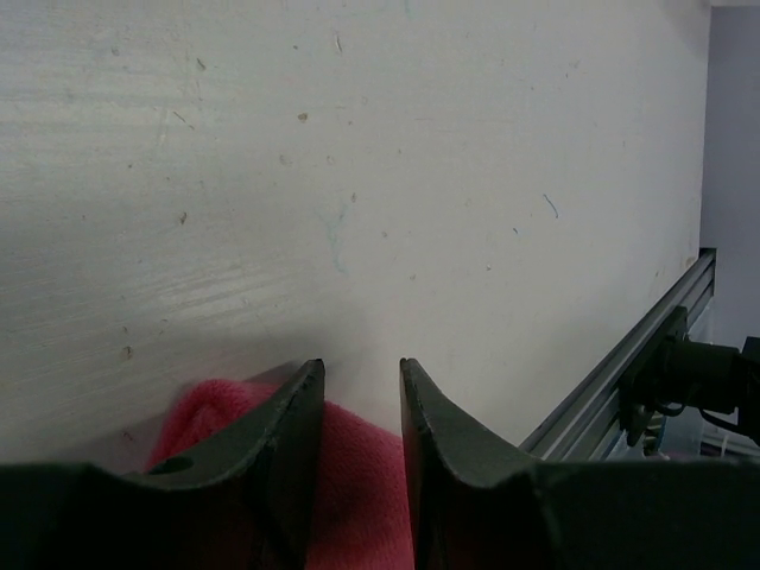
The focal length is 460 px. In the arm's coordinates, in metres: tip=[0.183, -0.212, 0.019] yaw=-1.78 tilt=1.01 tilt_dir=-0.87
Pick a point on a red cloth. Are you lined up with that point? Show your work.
Red cloth: at (360, 515)
Going straight down, the gripper lands at: (330, 355)
Error right in the picture ≈ -0.013 m, after correcting for the viewing angle (in raw pixels, the point is right of the landing spot)
Error up in the picture ≈ -0.040 m
Picture right, in the arm's axes = (cos(yaw), sin(yaw)) = (cos(-1.78), sin(-1.78)) = (-0.208, -0.978)
Picture up, in the arm's axes = (-sin(yaw), cos(yaw)) = (0.978, -0.208)
Move = error right · picture right + error up · picture up = -0.013 · (-0.208, -0.978) + (-0.040) · (0.978, -0.208) = (-0.036, 0.021) m
New position = tip + move = (0.183, -0.212) + (-0.036, 0.021) = (0.147, -0.191) m
Length of the move = √((-0.036)² + 0.021²) = 0.042 m
Lined up (within 0.02 m)? 0.042 ≥ 0.02, so no
